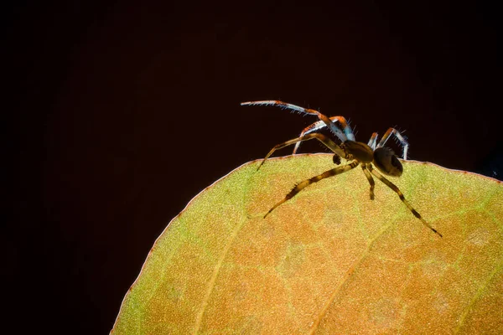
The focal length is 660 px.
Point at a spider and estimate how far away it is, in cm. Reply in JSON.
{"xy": [346, 152], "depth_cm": 5.3}
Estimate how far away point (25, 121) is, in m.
0.07
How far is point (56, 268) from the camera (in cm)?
6.5
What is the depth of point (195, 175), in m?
0.07
